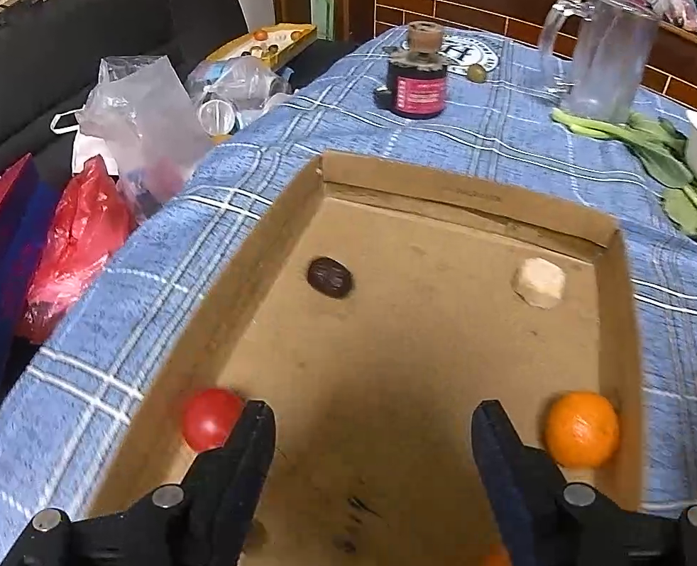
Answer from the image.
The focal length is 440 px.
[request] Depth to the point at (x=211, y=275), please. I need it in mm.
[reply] Approx. 255 millimeters.
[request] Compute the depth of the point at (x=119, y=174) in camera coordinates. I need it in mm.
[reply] Approx. 649 millimeters.
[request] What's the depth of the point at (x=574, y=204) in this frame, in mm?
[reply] Approx. 241 millimeters.
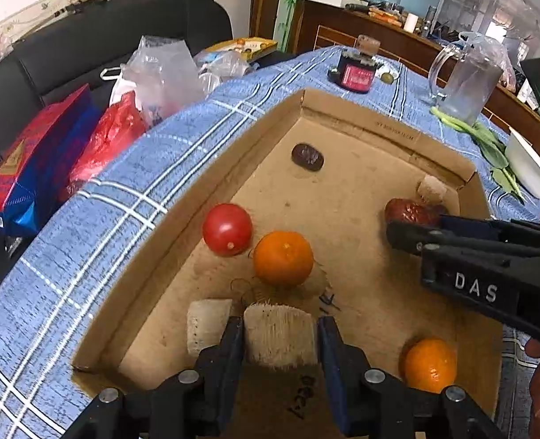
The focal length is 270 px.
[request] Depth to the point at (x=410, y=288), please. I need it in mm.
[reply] Approx. 164 millimeters.
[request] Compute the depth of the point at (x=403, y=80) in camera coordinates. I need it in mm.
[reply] Approx. 460 millimeters.
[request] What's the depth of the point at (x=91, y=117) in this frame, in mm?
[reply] Approx. 503 millimeters.
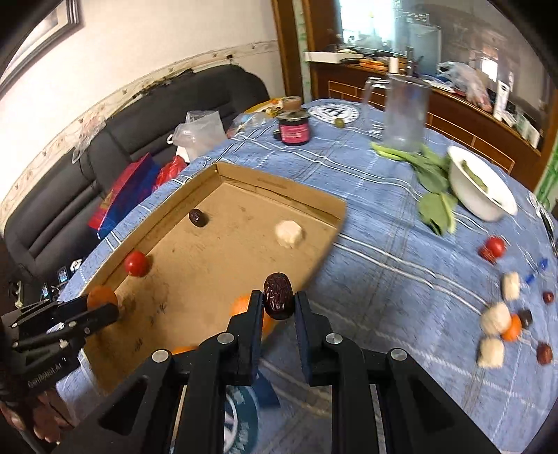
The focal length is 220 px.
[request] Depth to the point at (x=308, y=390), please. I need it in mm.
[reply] Approx. 142 millimeters.
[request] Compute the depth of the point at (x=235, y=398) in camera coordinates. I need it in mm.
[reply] Approx. 143 millimeters.
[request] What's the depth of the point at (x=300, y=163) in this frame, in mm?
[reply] Approx. 326 millimeters.
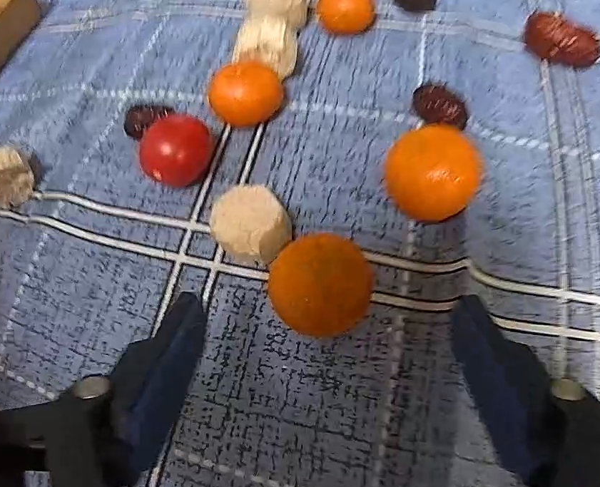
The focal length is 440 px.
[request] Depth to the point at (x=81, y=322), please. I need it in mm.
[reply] Approx. 163 millimeters.
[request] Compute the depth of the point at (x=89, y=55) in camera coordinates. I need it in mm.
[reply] Approx. 241 millimeters.
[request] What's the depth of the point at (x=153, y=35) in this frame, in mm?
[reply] Approx. 238 millimeters.
